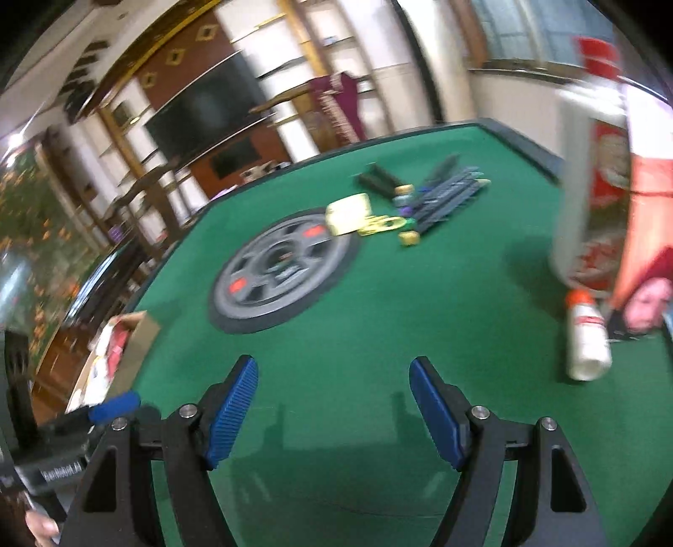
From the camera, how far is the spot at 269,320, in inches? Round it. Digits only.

10

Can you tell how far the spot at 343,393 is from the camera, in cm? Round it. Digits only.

17

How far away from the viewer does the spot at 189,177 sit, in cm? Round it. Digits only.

225

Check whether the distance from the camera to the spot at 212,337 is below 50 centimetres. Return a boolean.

true

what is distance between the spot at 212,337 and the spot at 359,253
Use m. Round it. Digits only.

0.19

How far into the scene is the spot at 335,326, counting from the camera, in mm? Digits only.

219

